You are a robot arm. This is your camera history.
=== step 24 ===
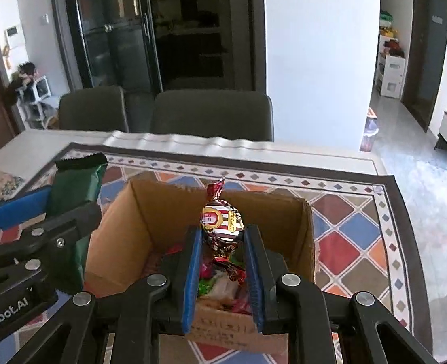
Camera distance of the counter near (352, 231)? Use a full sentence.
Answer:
Seen from the camera, the counter near (352, 231) lies at a depth of 40.0 centimeters.
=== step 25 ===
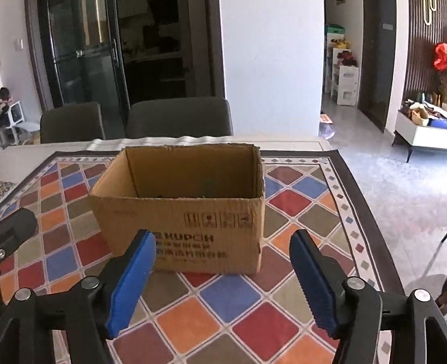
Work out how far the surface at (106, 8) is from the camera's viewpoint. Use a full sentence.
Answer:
The camera sees the surface at (106, 8) at a depth of 124.7 centimeters.
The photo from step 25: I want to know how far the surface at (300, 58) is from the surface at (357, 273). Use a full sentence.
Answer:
Going straight from the surface at (300, 58) to the surface at (357, 273) covers 127.5 centimeters.
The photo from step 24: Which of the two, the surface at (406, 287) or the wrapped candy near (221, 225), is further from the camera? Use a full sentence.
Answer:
Depth comparison of the surface at (406, 287) and the wrapped candy near (221, 225): the farther is the surface at (406, 287).
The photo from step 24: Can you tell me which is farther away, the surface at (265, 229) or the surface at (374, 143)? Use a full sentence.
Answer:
Comparing the surface at (265, 229) with the surface at (374, 143), the object at greater depth is the surface at (374, 143).
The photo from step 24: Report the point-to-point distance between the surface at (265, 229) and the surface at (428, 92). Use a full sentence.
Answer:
In the real scene, the surface at (265, 229) and the surface at (428, 92) are separated by 307.6 centimeters, point to point.
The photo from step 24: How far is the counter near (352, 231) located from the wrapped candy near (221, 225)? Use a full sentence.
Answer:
A straight line from the counter near (352, 231) to the wrapped candy near (221, 225) would be 37.0 centimeters long.
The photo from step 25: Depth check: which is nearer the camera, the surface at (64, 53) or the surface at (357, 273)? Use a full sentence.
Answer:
Of the surface at (64, 53) and the surface at (357, 273), the camera is closer to the surface at (357, 273).
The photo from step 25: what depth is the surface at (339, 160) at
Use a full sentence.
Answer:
The camera is separated from the surface at (339, 160) by 61.9 centimeters.
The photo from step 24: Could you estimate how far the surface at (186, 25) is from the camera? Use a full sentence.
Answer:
By my estimate, the surface at (186, 25) is 296.0 centimeters from the camera.
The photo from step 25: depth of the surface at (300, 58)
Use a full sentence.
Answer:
Looking through the camera, the surface at (300, 58) is about 126.0 centimeters away.
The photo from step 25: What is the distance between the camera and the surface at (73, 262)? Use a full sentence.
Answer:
The distance from the camera to the surface at (73, 262) is 38.1 centimeters.
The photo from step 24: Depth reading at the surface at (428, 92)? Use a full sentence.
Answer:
The distance from the camera to the surface at (428, 92) comes out to 202.8 centimeters.
